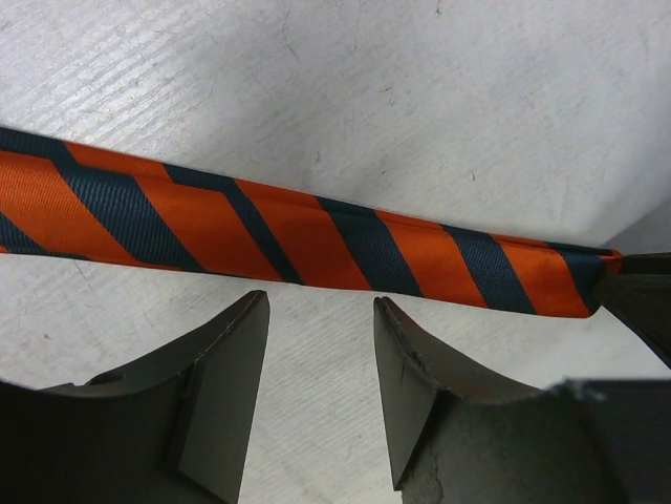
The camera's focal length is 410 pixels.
State how much farther from the camera point <356, 387> is than point <61, 219>. (Unit: cm) Format: JSON Answer: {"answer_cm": 7.6}
Of the two, point <122, 219> and point <497, 230>, which one is farther back? Format: JSON Answer: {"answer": "point <497, 230>"}
What distance is point <223, 208> from the camera at, in cm? Format: JSON Answer: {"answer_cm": 15.5}
Is it the case that point <108, 197> lies farther from the camera than point <86, 411>? Format: JSON Answer: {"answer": true}
